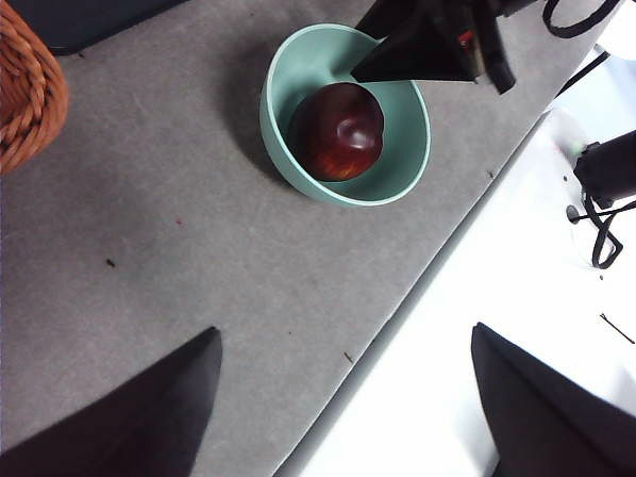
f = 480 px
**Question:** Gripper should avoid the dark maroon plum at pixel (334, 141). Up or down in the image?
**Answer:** Down.

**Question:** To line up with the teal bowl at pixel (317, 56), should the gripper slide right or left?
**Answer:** Left.

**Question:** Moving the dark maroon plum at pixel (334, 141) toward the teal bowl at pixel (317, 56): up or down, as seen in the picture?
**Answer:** Up.

